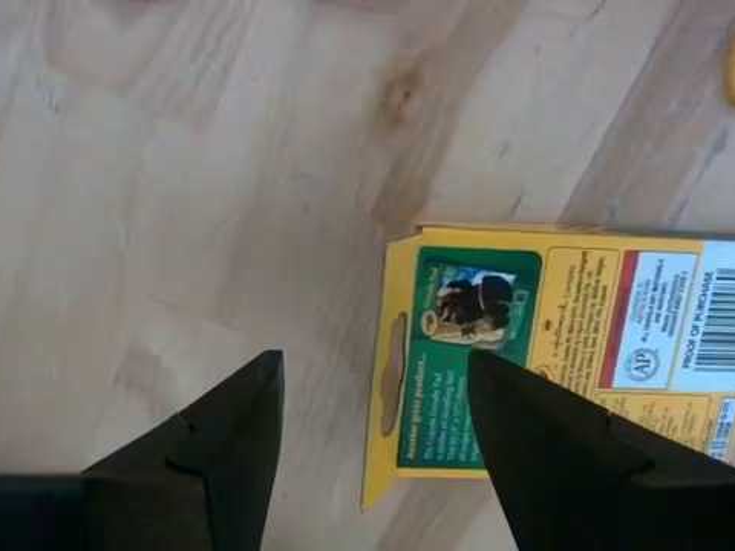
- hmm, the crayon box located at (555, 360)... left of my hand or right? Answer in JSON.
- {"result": "right"}
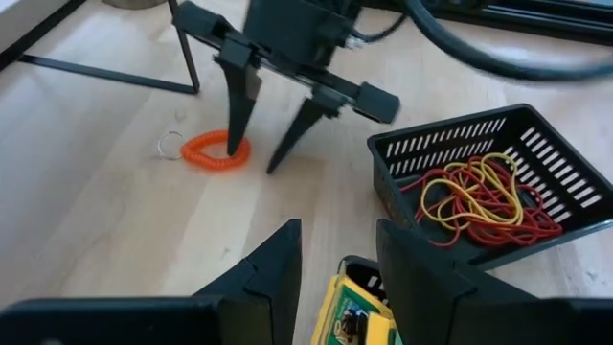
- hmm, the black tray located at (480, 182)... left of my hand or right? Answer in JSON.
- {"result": "right"}
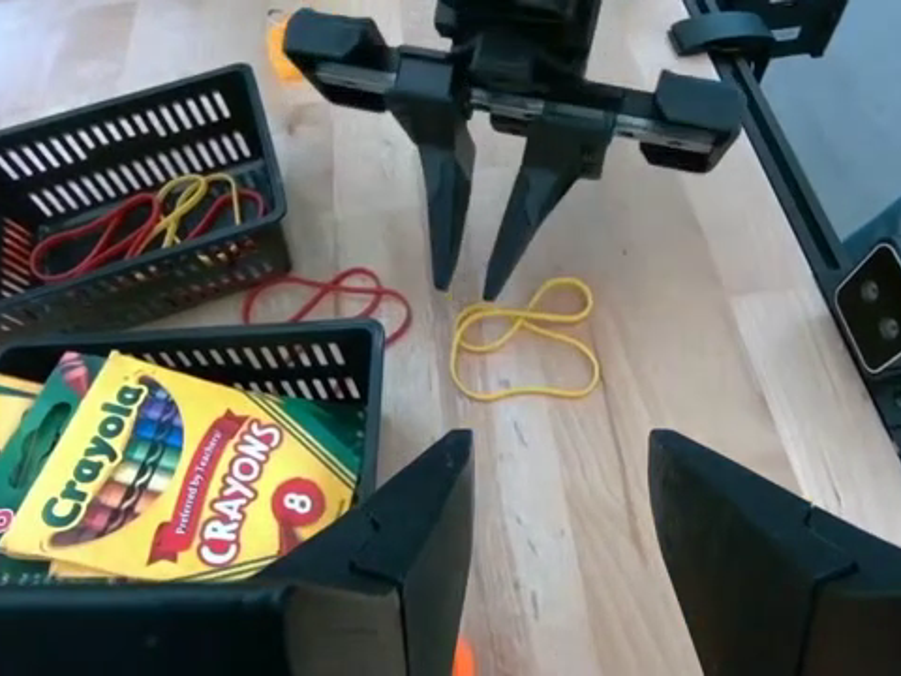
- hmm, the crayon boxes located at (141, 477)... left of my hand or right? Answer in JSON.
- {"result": "left"}
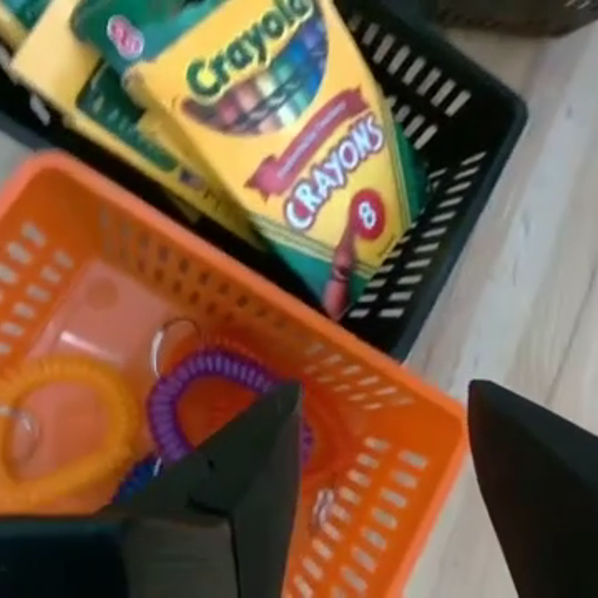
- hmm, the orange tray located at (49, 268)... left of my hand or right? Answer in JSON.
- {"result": "left"}
